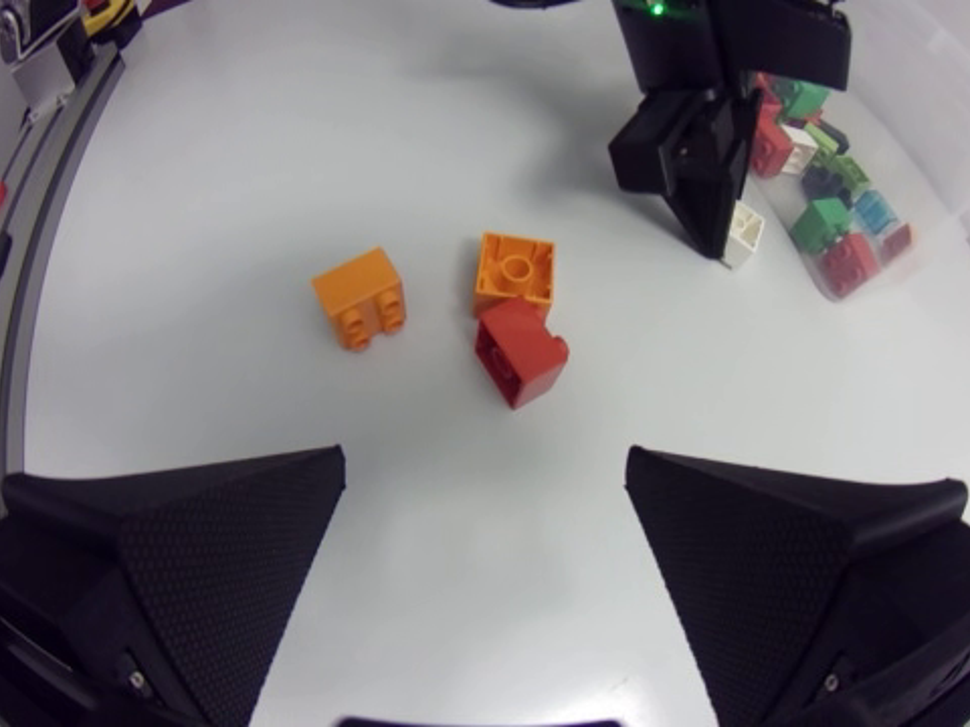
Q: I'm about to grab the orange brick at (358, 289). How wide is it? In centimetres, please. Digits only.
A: 3.1
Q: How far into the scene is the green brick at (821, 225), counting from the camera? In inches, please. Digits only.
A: 8.7
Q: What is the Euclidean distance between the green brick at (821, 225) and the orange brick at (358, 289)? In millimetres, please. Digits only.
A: 262
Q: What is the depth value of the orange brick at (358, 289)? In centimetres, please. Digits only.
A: 16.9
